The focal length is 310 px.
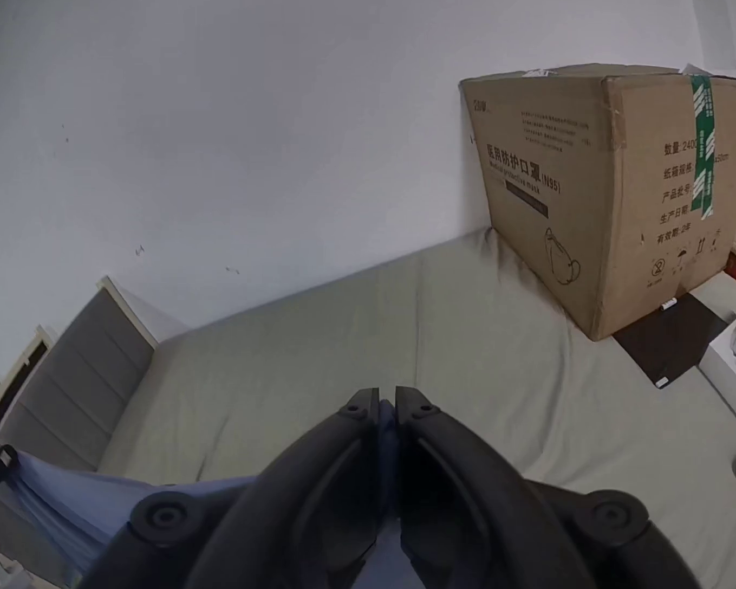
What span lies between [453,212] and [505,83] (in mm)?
506

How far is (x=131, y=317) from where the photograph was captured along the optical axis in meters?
1.087

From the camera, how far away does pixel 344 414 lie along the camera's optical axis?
9.5cm

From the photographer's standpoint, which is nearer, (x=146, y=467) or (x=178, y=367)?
(x=146, y=467)

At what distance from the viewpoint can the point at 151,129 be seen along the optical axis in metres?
0.740

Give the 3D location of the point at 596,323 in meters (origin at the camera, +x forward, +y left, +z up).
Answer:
(0.509, -0.458, -0.070)

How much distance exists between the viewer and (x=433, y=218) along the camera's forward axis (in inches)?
39.17

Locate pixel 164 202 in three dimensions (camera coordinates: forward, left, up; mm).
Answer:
(886, 708, 298)

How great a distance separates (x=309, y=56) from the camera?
2.242ft

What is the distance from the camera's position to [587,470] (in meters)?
0.351

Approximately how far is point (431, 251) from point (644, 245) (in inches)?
26.80

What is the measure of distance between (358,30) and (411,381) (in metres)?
0.927

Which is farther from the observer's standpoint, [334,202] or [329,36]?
[334,202]

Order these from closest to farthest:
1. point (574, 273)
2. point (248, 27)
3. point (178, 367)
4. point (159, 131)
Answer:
point (574, 273), point (248, 27), point (159, 131), point (178, 367)

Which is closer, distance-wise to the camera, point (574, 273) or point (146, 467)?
point (574, 273)

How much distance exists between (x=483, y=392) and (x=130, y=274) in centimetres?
131.0

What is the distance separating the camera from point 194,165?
0.829 m

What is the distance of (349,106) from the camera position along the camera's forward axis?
2.553 feet

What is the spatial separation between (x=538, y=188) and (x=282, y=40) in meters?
0.792

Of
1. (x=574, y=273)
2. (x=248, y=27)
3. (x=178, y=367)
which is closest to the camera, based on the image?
(x=574, y=273)

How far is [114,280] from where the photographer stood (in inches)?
40.54

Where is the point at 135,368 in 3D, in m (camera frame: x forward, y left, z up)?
(1.015, 0.954, -0.324)

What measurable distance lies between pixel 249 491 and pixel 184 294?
49.34 inches
